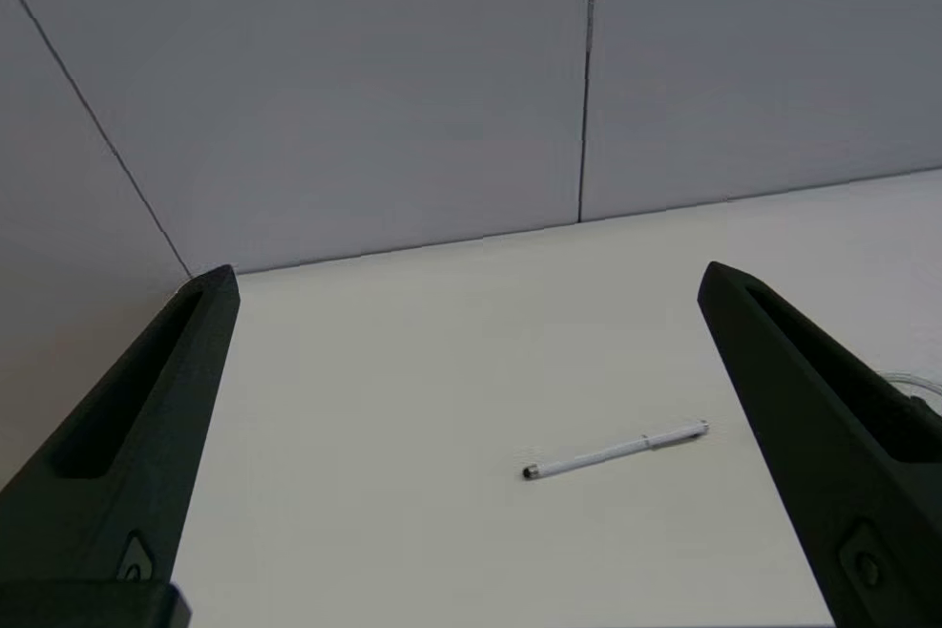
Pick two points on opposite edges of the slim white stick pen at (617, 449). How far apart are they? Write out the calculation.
Physical span ≈ 13.9 cm
Opposite edges: (523, 474), (708, 427)
Apparent span = √((708 - 523)² + (474 - 427)²) = 191 px
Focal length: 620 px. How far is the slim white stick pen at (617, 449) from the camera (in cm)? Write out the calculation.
Depth = focal length · physical span / apparent span = 620 · 13.9 / 191 = 45.1 cm
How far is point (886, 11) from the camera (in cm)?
47.4
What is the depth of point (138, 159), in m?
0.52
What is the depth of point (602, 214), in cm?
61.1
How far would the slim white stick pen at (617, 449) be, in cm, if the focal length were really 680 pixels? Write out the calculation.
Depth = focal length · physical span / apparent span = 680 · 13.9 / 191 = 49.5 cm
